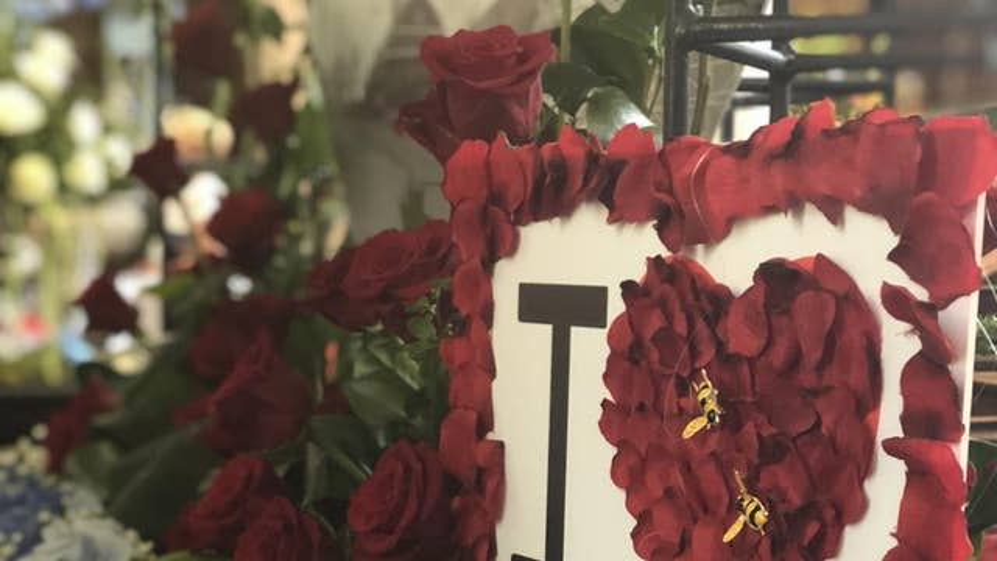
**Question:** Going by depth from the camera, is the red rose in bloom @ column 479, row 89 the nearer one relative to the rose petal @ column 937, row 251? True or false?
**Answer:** false

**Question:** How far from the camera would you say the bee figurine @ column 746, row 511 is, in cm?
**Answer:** The depth is 64.6 centimeters.

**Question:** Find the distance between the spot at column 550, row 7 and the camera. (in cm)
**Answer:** Depth: 81.5 centimeters.

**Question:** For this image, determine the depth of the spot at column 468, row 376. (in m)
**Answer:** It's 0.747 meters away.

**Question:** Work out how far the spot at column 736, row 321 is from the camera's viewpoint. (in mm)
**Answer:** The depth is 645 millimeters.

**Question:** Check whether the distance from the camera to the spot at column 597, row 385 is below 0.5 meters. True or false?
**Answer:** false

